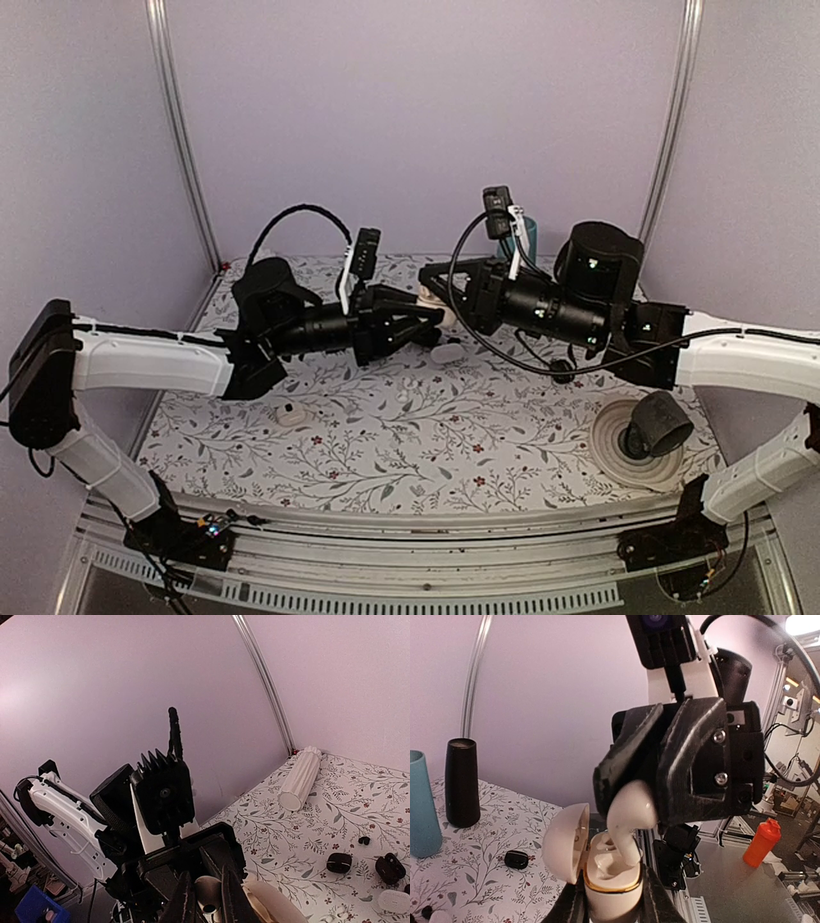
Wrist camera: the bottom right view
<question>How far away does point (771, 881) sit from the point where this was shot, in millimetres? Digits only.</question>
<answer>534</answer>
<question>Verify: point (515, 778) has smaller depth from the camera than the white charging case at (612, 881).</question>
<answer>No.</answer>
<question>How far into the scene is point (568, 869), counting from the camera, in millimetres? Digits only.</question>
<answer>65</answer>
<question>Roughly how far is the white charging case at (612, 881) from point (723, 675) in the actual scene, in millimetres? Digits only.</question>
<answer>183</answer>
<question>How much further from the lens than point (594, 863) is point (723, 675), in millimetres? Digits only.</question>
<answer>95</answer>
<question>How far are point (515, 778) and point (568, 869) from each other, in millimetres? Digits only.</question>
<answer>757</answer>
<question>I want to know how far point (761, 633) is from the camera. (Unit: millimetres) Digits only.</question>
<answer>526</answer>
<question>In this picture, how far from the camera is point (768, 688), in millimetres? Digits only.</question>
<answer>581</answer>
